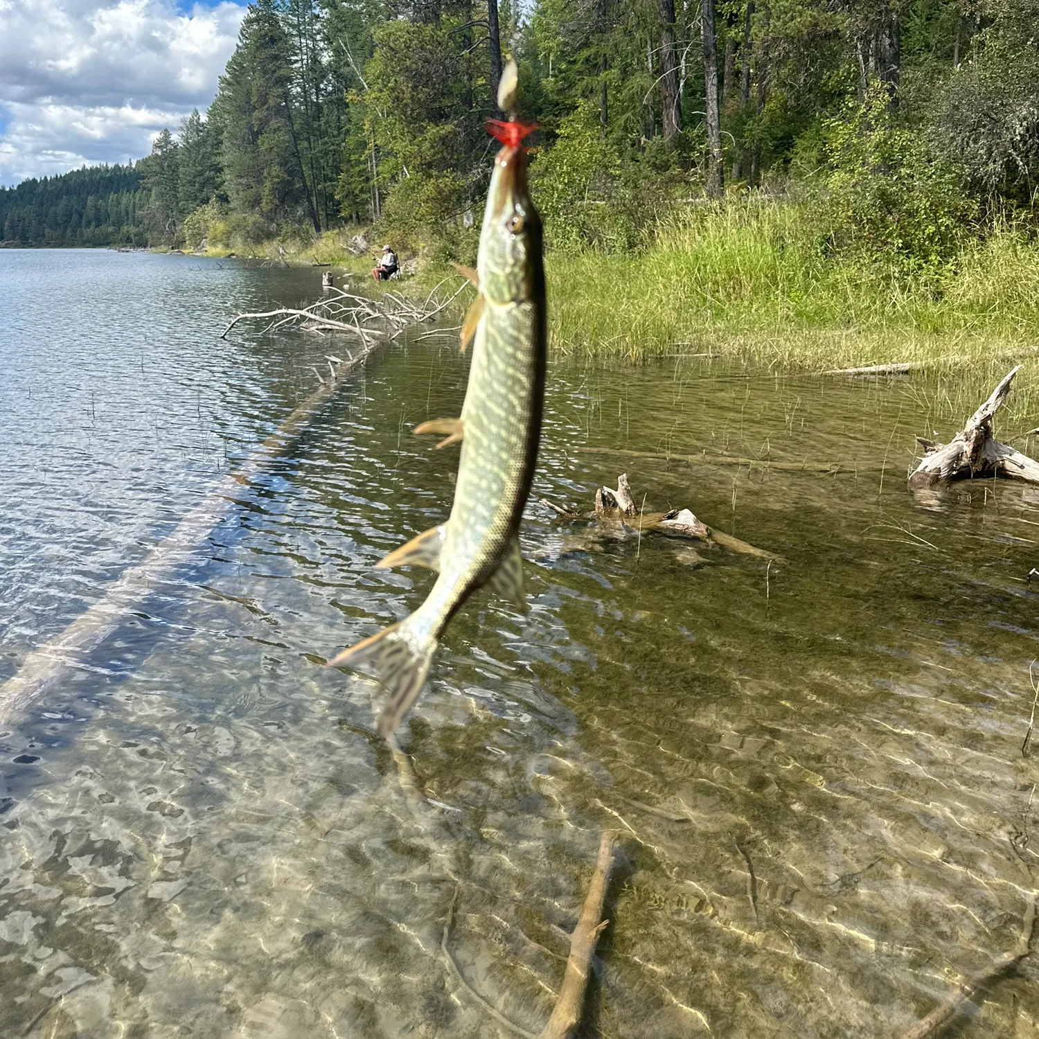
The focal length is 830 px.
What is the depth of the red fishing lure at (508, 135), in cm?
142.2
